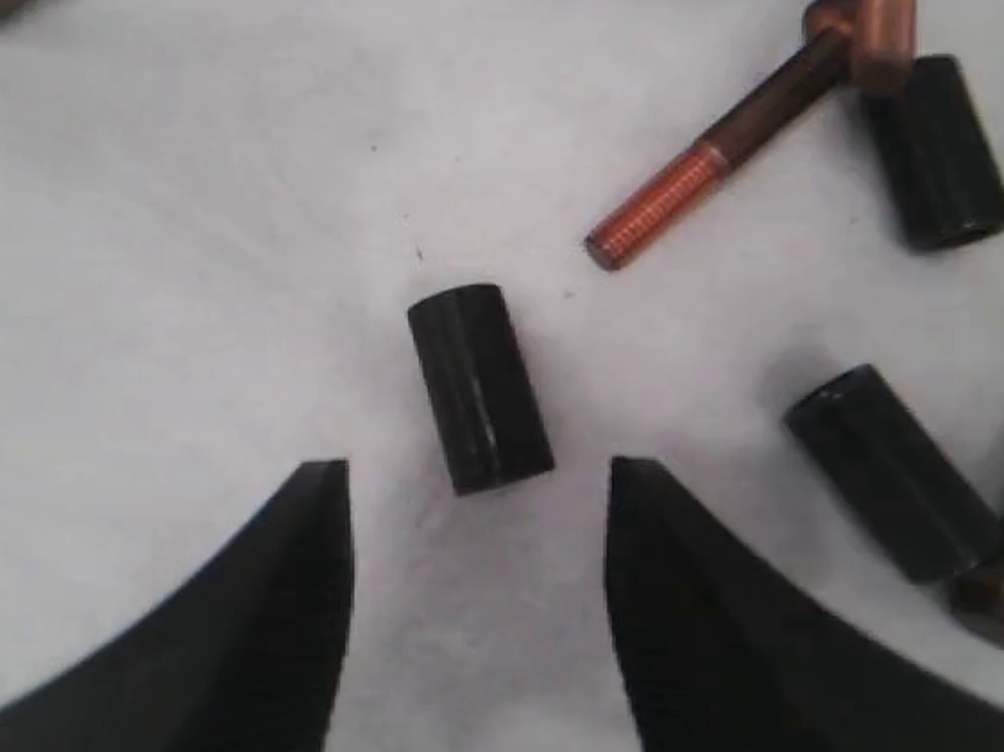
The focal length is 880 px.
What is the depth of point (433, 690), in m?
0.157
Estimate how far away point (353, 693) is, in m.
0.157
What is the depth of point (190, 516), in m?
0.163
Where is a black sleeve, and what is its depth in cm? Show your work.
Location: (482, 385)
Edges: (452, 288), (506, 483)
Size in pixels = √((506 − 452)² + (483 − 288)²) = 202 px
Real size ≈ 3.6 cm
Distance = focal length × real size ÷ size in pixels = 880 × 3.6 ÷ 202 = 15.7 cm
